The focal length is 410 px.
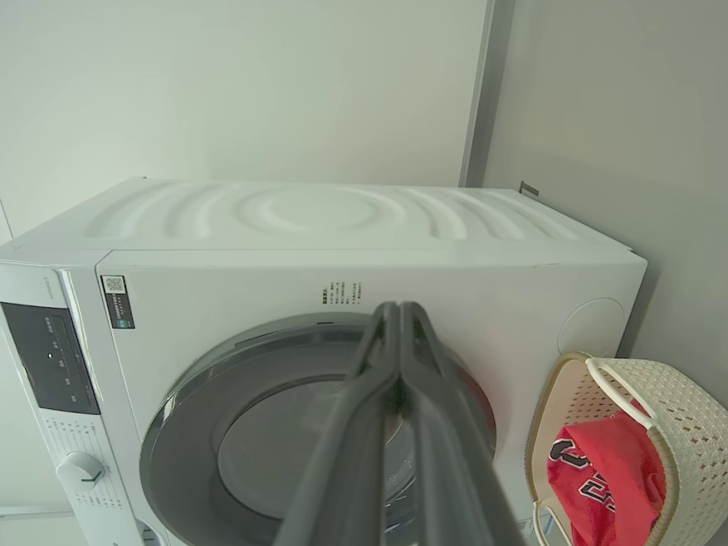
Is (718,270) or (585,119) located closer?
(718,270)

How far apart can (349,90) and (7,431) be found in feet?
4.607

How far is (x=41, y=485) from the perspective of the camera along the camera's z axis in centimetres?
129.6

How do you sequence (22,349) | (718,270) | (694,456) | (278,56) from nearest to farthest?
(694,456)
(718,270)
(22,349)
(278,56)

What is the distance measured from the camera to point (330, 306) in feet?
1.597

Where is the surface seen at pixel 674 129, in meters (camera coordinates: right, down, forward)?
(0.361, -0.169, 0.461)

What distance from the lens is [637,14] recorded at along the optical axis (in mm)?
526

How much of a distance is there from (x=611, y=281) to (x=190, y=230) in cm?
54.4

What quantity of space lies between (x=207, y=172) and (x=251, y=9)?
36.3 cm

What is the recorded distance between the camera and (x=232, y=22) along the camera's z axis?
907 millimetres

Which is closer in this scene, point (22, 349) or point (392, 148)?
point (22, 349)

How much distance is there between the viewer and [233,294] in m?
0.475

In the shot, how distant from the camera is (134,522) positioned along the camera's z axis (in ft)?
1.883

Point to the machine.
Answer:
[319, 220]

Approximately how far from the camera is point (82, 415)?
1.709 feet

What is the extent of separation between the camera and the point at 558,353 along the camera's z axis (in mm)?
515

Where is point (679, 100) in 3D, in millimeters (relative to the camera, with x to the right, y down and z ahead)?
(362, -199, 455)

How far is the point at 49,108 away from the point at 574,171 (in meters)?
1.103
